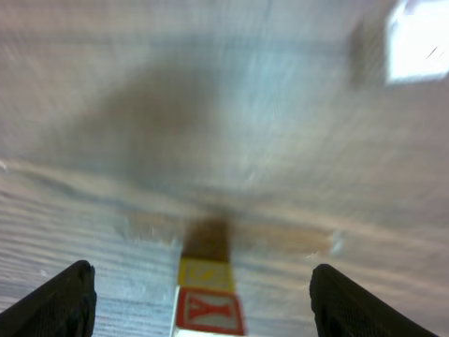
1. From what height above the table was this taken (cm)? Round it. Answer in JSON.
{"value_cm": 17}
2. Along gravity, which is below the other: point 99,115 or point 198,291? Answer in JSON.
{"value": "point 99,115"}
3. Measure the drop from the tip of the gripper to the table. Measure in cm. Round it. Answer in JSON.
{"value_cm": 8}
